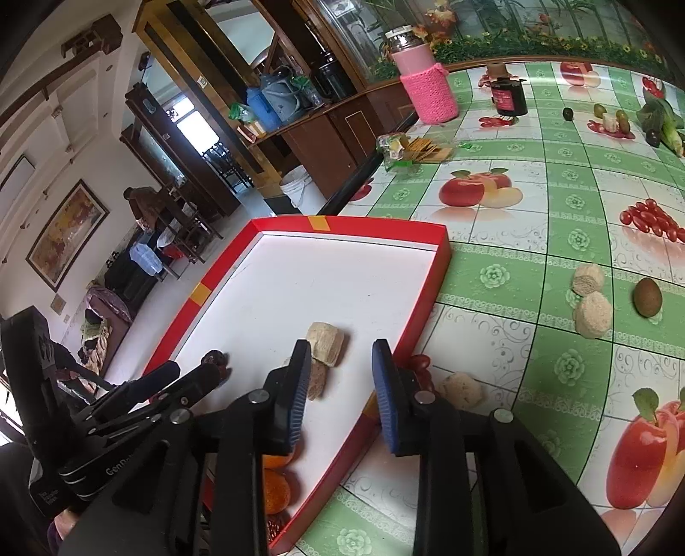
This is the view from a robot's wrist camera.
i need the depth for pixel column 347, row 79 1.093 m
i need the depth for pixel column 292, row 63 1.254 m
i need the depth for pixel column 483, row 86 0.367 m
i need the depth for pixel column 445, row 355 0.151 m
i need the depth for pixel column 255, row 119 1.500 m
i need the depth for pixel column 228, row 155 3.560 m
